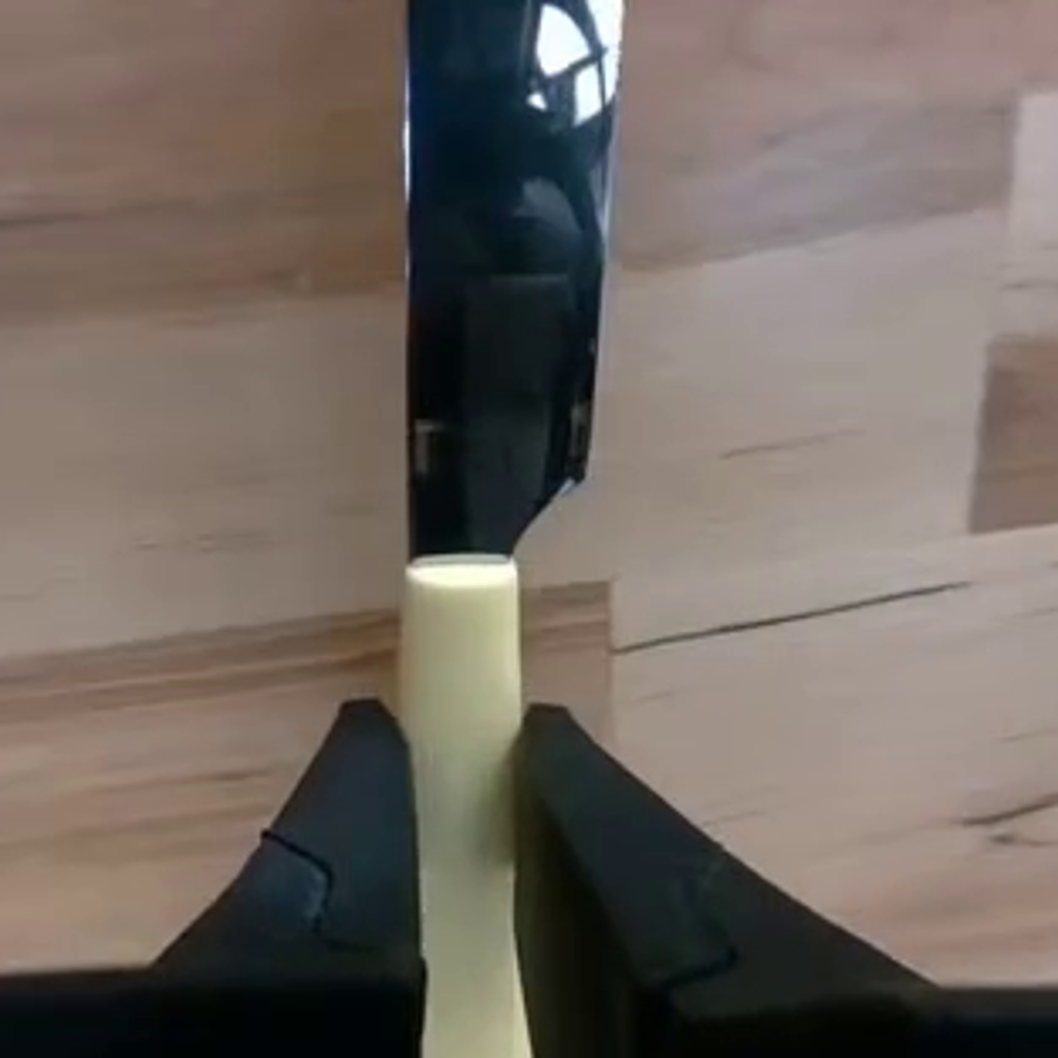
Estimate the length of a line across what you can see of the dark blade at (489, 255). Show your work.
True span ~ 1.6 cm
Edge pixels: (411, 254), (604, 258)
Apparent span = sqrt((604 - 411)**2 + (258 - 254)**2) = 193 px
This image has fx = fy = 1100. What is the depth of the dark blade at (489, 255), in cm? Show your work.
Depth = focal length * true span / apparent span = 1100 * 1.6 / 193 = 9.1 cm
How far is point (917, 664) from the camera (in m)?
0.123
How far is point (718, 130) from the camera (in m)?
0.100
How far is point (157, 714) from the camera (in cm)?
11.6
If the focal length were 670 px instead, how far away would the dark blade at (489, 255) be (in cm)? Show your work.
Depth = focal length * true span / apparent span = 670 * 1.6 / 193 = 5.6 cm
